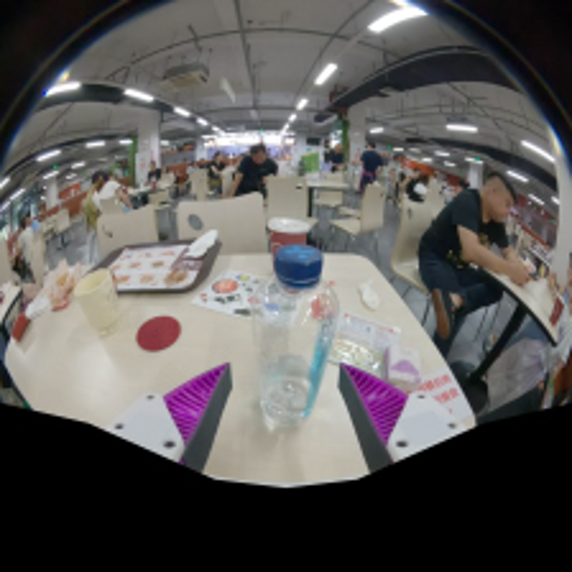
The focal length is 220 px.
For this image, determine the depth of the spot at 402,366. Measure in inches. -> 10.7
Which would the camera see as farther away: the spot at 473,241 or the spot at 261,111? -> spot at 261,111
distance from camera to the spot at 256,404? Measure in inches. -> 10.0
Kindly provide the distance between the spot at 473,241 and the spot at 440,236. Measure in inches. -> 10.3
